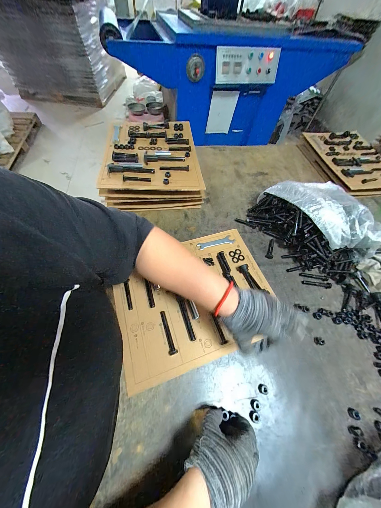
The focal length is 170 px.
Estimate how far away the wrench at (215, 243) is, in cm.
49.8
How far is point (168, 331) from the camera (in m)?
0.36
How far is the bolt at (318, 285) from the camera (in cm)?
45.9
